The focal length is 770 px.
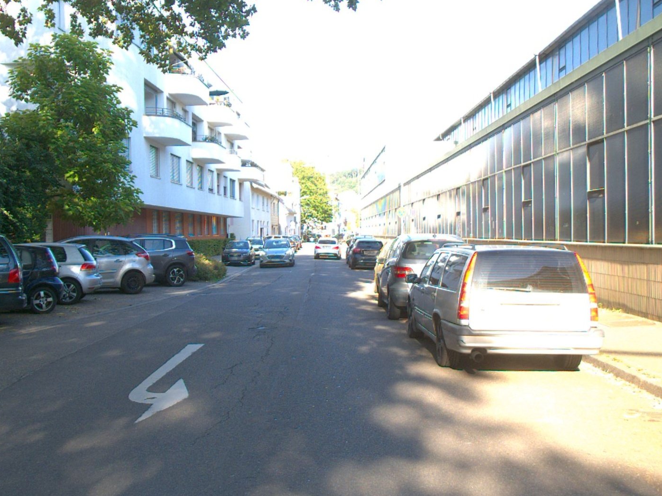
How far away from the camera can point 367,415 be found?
6.54 metres

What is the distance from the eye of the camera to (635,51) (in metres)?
13.3

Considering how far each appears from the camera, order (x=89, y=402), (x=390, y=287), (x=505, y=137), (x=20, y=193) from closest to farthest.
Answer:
(x=89, y=402) < (x=390, y=287) < (x=505, y=137) < (x=20, y=193)

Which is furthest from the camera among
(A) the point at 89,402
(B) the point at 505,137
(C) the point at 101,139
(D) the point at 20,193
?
(C) the point at 101,139

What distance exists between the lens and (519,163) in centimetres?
2088

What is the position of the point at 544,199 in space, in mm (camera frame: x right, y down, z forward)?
(5130, -1115, 18622)

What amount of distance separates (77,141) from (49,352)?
64.9ft

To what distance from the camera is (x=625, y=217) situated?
45.4ft

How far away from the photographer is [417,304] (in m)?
11.5

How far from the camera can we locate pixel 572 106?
1642cm

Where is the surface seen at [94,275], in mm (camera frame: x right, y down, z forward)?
(-5972, 678, 19098)

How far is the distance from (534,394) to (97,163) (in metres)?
23.6

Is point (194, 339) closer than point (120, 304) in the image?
Yes

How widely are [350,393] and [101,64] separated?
84.1 ft

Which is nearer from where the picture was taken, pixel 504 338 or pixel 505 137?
pixel 504 338

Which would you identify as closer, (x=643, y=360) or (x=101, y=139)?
(x=643, y=360)

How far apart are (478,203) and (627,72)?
13060mm

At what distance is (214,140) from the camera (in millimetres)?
49884

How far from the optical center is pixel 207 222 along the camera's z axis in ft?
201

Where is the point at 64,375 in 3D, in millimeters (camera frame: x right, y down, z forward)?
(-3011, 1376, 8558)

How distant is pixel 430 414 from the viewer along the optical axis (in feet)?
21.5

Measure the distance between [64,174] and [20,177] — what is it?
81.8 inches

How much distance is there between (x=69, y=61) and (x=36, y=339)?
1929 centimetres
